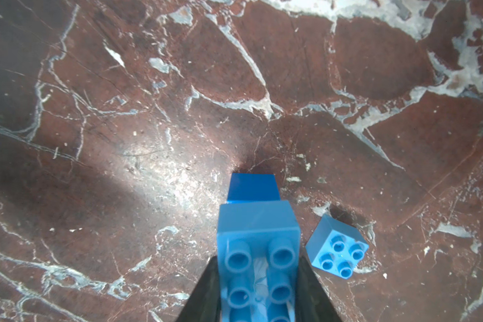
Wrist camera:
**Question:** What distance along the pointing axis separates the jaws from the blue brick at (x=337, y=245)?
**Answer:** For the fingertips to be even with the blue brick at (x=337, y=245), the arm must advance 4.7 centimeters.

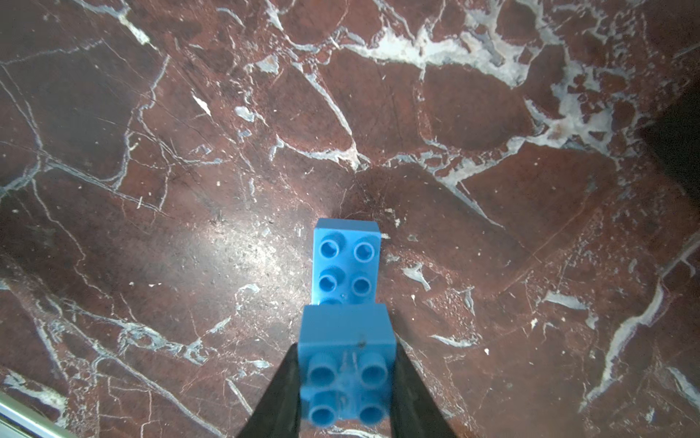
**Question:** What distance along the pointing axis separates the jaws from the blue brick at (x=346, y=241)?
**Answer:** For the fingertips to be even with the blue brick at (x=346, y=241), the arm must advance 3.5 centimeters.

